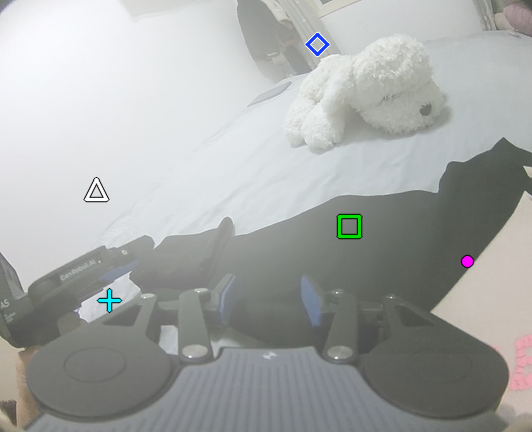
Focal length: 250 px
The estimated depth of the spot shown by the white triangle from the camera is 1.33 m.
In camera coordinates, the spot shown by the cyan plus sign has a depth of 0.33 m.
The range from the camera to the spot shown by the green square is 0.17 m.
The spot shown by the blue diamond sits 1.80 m from the camera.
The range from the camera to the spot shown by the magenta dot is 0.10 m.
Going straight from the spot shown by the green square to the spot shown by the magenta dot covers 0.09 m.
